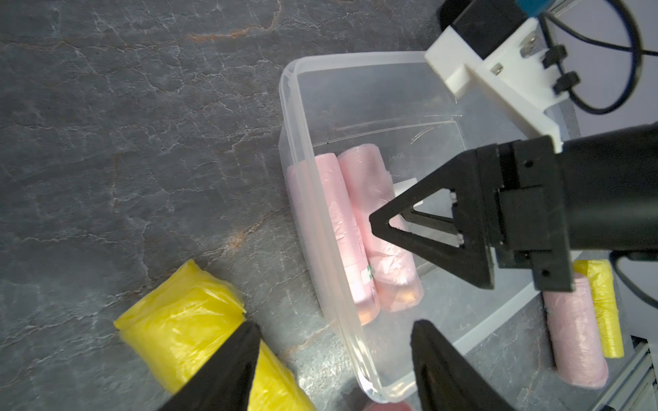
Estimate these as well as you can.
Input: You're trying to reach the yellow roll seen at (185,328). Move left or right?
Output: Left.
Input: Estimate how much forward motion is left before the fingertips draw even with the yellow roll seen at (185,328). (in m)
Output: 0.026 m or so.
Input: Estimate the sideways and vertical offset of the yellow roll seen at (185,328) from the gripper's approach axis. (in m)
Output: Move 0.084 m left and 0.032 m down.
